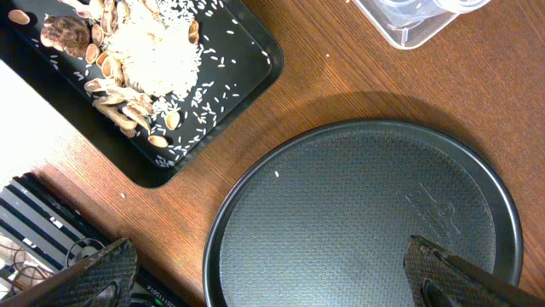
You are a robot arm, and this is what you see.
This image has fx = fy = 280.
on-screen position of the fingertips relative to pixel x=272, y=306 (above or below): above
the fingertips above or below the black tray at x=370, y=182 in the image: below
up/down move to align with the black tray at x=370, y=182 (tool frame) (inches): down 4
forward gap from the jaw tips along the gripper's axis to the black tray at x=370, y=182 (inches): 8
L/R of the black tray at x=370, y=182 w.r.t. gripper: right
